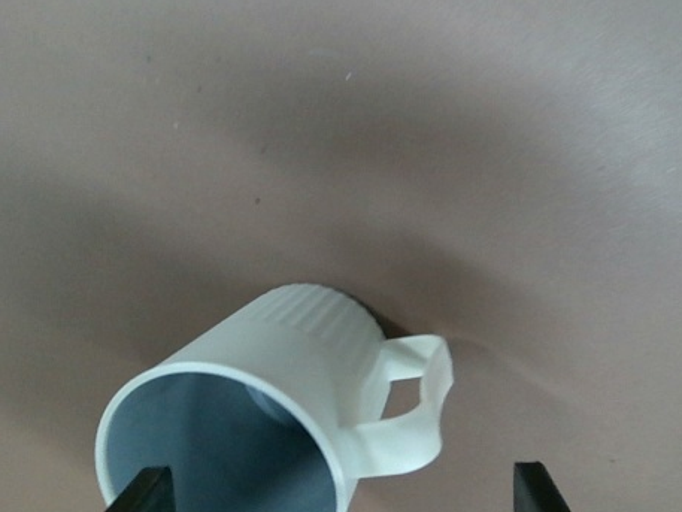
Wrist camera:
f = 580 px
The surface at 220,403 sits 25.1 centimeters from the camera.
The surface at 536,200 appears at a camera distance of 21.9 centimeters.
In camera coordinates, the surface at 381,229 has a depth of 24.0 centimeters.
From where the picture was taken, the surface at 297,358 is about 18.6 centimeters away.
